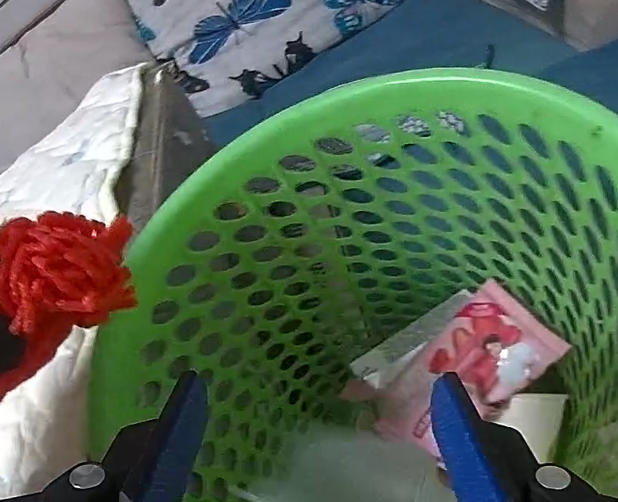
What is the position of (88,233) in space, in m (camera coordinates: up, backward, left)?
(0.006, -0.156, 0.077)

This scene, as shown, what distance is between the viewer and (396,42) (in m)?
0.943

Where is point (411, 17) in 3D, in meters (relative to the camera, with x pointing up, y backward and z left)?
(0.531, -0.986, -0.231)

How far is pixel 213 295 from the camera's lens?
0.275 meters

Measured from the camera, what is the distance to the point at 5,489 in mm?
198

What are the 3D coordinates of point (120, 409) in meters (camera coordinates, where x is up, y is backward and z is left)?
(-0.071, -0.198, 0.086)

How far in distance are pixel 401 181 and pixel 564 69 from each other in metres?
0.554

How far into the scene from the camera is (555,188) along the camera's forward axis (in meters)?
0.224

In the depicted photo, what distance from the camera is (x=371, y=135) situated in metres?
0.265

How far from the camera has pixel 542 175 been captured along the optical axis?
226mm

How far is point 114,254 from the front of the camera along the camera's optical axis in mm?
158

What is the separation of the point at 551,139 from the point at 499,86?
36mm

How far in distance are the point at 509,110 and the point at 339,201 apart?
0.391ft

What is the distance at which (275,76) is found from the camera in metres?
1.060

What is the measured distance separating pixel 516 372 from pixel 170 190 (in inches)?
10.96

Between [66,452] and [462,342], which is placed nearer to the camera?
[66,452]

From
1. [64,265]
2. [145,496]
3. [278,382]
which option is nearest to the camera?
[145,496]

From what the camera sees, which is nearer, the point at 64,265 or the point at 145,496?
the point at 145,496

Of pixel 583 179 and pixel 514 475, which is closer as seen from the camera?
pixel 514 475

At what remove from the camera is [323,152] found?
27.1cm

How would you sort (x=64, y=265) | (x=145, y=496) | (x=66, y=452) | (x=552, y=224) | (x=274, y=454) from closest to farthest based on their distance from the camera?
(x=145, y=496) → (x=64, y=265) → (x=66, y=452) → (x=552, y=224) → (x=274, y=454)

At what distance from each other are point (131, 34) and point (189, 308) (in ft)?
3.349

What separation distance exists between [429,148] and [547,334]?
0.134m
